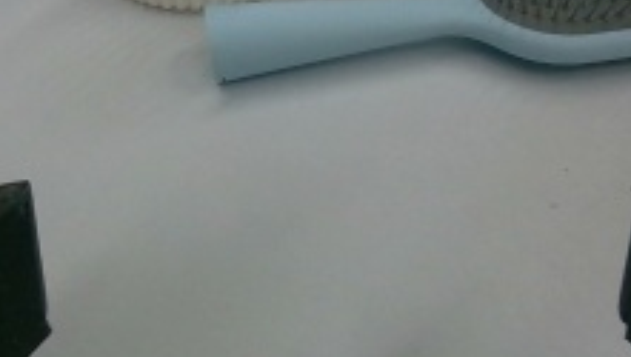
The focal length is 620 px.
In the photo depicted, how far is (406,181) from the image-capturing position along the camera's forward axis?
215 mm

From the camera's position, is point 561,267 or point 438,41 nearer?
point 561,267

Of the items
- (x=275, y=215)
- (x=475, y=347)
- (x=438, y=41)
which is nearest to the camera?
(x=475, y=347)

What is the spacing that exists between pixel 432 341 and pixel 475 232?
0.041 m

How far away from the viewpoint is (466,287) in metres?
0.188

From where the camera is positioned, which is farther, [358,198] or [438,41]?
[438,41]

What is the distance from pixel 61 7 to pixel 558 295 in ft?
0.826

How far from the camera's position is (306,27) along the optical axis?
24.2cm

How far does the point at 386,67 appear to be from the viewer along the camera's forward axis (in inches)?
10.00

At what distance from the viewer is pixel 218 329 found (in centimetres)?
18.0

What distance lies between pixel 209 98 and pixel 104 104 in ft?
0.141

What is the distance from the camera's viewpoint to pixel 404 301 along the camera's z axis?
18.5 cm

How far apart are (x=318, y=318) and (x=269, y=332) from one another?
1.5cm

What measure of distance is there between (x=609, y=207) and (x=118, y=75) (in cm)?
19.3

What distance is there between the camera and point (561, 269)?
0.626ft

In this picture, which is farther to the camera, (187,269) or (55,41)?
(55,41)

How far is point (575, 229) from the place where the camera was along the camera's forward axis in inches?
7.82

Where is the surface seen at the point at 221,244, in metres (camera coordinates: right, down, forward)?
(-0.031, 0.021, 0.200)

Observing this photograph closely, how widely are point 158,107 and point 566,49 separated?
0.157 m

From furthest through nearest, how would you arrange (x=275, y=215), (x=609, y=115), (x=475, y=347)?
(x=609, y=115), (x=275, y=215), (x=475, y=347)

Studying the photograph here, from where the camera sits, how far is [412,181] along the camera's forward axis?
21.5 cm

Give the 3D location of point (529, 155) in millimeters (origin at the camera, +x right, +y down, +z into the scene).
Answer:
(74, -8, 219)

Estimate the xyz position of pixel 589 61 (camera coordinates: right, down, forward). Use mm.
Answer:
(102, -44, 235)
